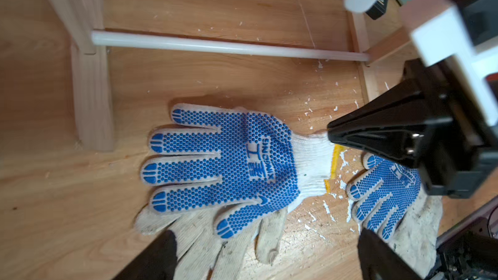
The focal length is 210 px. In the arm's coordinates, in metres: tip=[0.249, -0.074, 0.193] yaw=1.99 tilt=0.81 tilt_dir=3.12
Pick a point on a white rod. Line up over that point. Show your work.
White rod: pixel (104, 38)
Spot straight below the gripper: (208, 201)
Gap right in the image ~ -0.119 m
Gap up in the image ~ 0.158 m
Image right, in the arm's axes = (cos(yaw), sin(yaw)) = (cos(1.99), sin(1.99)) = (-0.407, 0.913)
Image up, in the arm's axes = (-sin(yaw), cos(yaw)) = (-0.913, -0.407)
Move = gap right * image right + gap up * image up = -0.119 * (-0.407, 0.913) + 0.158 * (-0.913, -0.407) = (-0.096, -0.173) m
New position = tip + move = (0.249, -0.074) + (-0.096, -0.173) = (0.153, -0.247) m
Distance to move = sqrt((-0.096)**2 + (-0.173)**2) = 0.198 m
Lined up before moving (within 0.02 m)? 0.198 >= 0.02, so no
